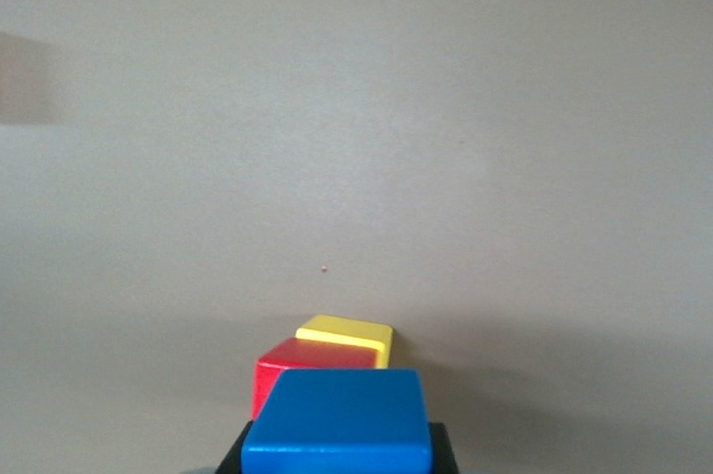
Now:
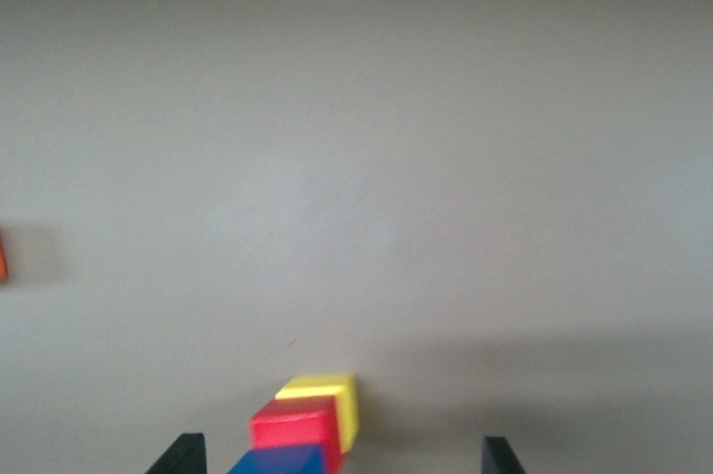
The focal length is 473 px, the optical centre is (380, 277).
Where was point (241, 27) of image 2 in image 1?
out of view
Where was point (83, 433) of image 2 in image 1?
[47, 319]
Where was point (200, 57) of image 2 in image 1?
out of view
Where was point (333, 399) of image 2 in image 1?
[372, 356]
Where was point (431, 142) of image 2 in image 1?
[573, 43]
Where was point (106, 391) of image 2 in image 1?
[83, 276]
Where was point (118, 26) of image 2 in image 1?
out of view
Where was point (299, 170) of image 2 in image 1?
[386, 43]
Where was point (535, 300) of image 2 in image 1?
[655, 287]
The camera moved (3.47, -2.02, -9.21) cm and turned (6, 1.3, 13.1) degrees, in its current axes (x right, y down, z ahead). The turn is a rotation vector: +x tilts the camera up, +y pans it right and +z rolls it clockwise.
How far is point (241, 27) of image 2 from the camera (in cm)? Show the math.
Same point in image 1: out of view, so can't triangulate
Estimated depth ≈ 38.9 cm
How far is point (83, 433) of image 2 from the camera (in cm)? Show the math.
Same point in image 1: (47, 319)
Lens distortion: small
Corrected for the turn = (47, 319) rotated by (-6, -1.3, -13.1) degrees = (47, 450)
Parallax in x = 47 - 83 = -36 px
Pixels from centre = 47 - 380 = -333 px
Depth = (focal length × move right - pixels from centre × move ahead) / parallax = (473 × 3.47 - (-333) × (-9.21)) / (-36) = (1641.31 - 3066.93) / (-36) = -1425.62 / (-36) = 39.6 cm
